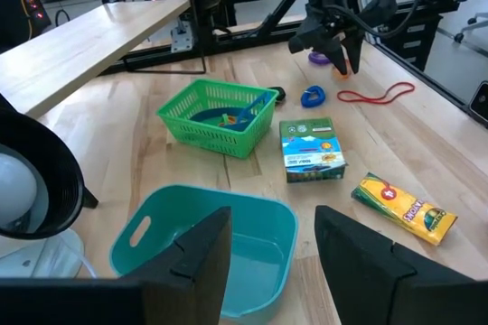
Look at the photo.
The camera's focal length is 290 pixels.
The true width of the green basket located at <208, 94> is 6in.
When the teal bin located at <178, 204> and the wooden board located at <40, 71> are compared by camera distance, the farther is the wooden board.
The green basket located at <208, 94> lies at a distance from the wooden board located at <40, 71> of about 9in.
